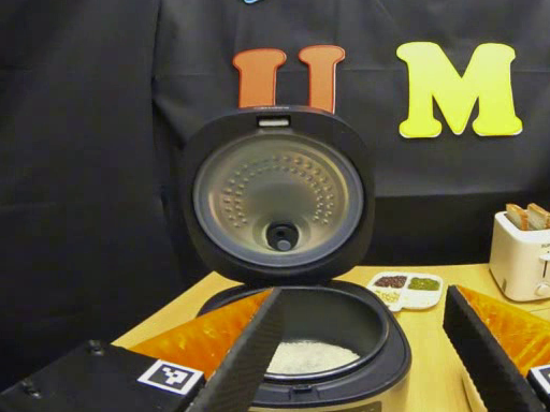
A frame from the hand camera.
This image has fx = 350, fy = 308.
Which would the camera see as farther away: point column 338, row 15 or point column 197, row 96? Return JSON.

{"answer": "point column 197, row 96"}

How far away from the viewer does point column 326, row 231 sit? Report lengths in cm. Return JSON.

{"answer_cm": 40.1}

Estimate depth: point column 278, row 43. Report lengths in cm. Return JSON.

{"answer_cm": 84.6}

